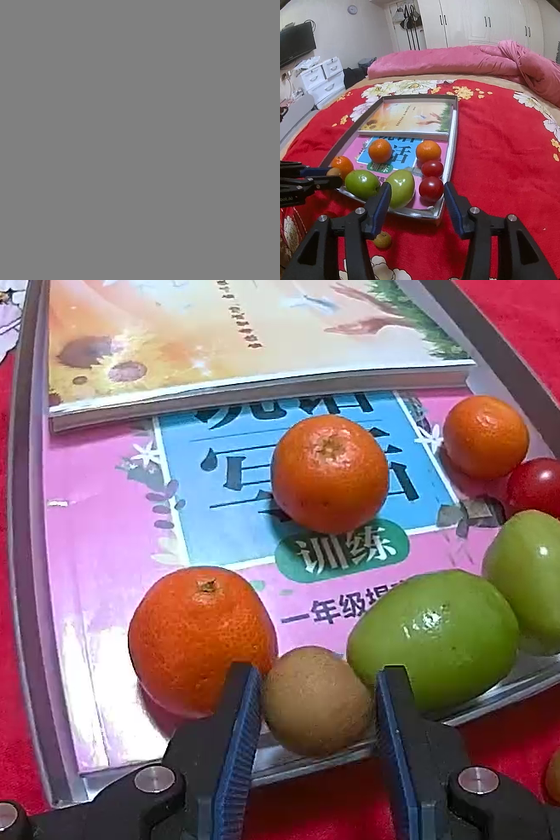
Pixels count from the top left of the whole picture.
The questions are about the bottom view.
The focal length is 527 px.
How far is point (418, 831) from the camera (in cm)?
7.1
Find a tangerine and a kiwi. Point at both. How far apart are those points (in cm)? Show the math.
Tangerine: at (202, 639), depth: about 12.3 cm
Kiwi: at (317, 700), depth: about 11.2 cm
Difference across the image: about 3.0 cm
Depth difference = 12.3 - 11.2 = 1.1 cm
Straight-line distance = sqrt(difference across the image^2 + depth difference^2) = sqrt(3.0^2 + 1.1^2) = 3.2 cm
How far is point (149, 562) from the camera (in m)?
0.171
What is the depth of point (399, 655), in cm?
13.3
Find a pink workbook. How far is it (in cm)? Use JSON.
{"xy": [104, 575], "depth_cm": 16.4}
